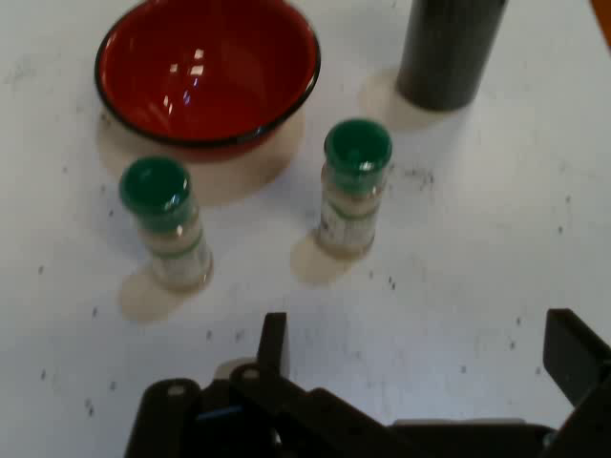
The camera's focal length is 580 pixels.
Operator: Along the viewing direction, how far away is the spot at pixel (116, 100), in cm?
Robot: 39.6 cm.
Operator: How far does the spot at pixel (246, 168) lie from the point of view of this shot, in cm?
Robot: 43.0 cm.
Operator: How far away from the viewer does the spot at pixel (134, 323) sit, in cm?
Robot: 36.8 cm.
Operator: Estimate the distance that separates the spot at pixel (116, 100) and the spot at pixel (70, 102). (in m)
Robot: 0.091 m.
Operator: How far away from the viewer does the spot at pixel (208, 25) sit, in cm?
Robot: 45.2 cm.
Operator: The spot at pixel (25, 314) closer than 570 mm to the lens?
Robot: Yes.
